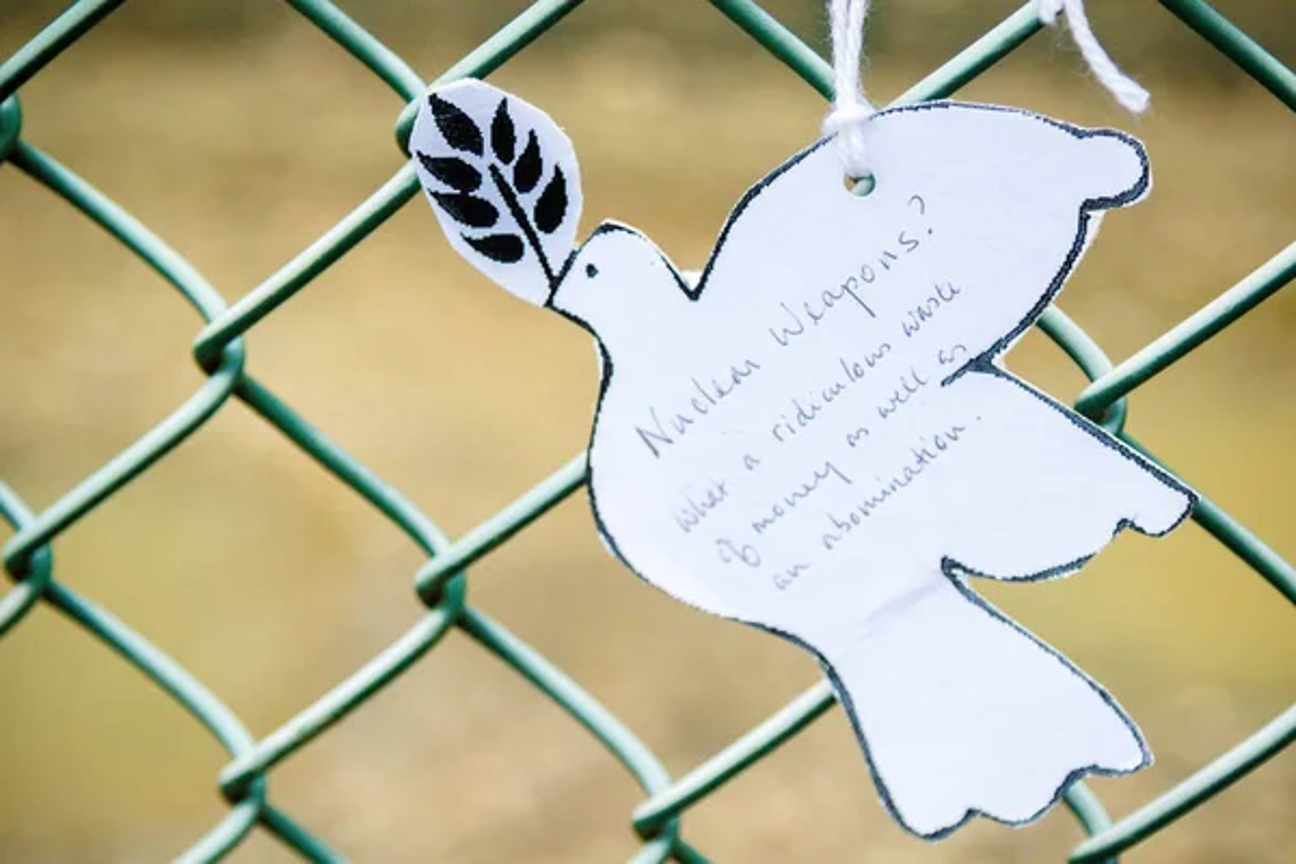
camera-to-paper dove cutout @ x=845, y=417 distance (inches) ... 13
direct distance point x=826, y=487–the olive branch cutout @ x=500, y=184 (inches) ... 3
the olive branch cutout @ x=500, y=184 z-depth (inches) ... 13
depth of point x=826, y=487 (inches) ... 13
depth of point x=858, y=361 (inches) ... 13
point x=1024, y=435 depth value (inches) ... 13
